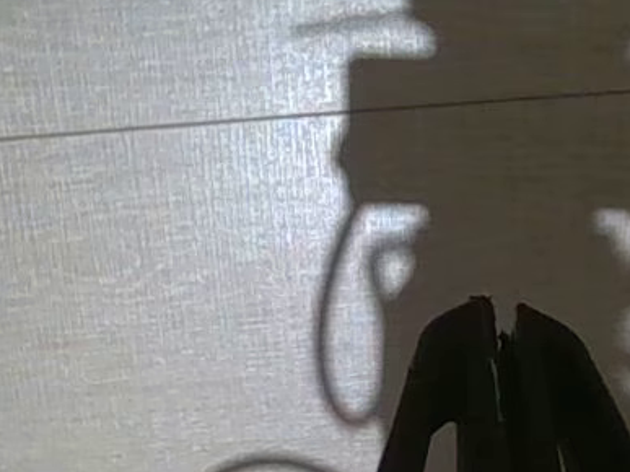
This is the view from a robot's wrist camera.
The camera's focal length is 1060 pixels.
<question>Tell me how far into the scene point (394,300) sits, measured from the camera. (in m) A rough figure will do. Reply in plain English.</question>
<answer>Maybe 0.47 metres.</answer>
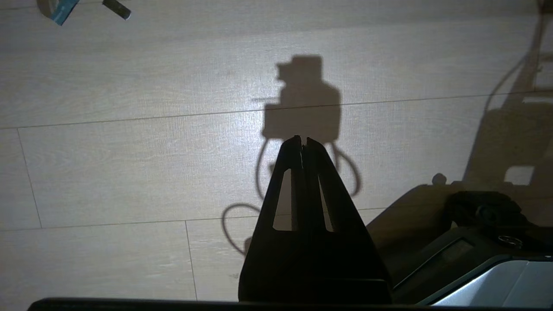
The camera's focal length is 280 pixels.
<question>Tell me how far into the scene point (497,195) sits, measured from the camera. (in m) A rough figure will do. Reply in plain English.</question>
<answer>Maybe 0.44 metres.</answer>
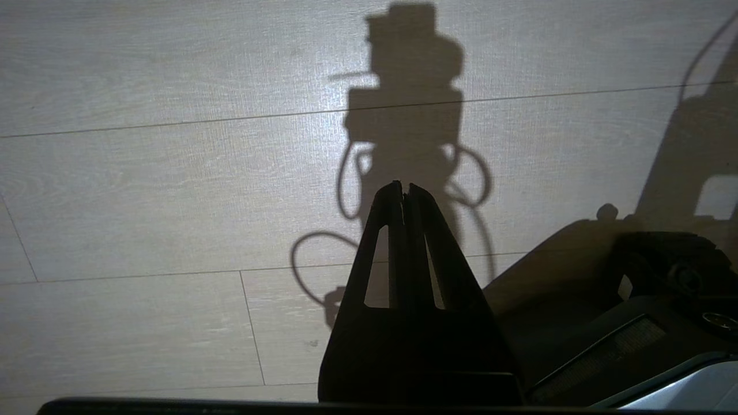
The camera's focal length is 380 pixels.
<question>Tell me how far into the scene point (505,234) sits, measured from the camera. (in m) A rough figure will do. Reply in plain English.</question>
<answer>Maybe 0.48 metres.</answer>
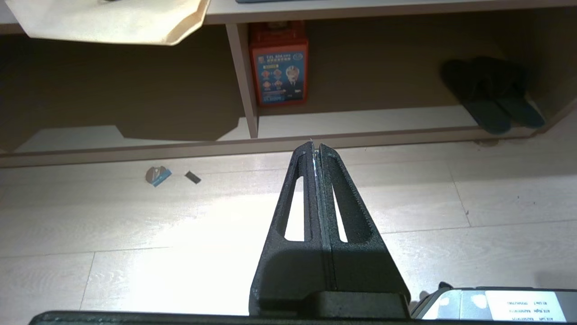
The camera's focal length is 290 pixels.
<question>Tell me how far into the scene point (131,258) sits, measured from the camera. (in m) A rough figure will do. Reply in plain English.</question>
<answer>Maybe 0.70 metres.</answer>
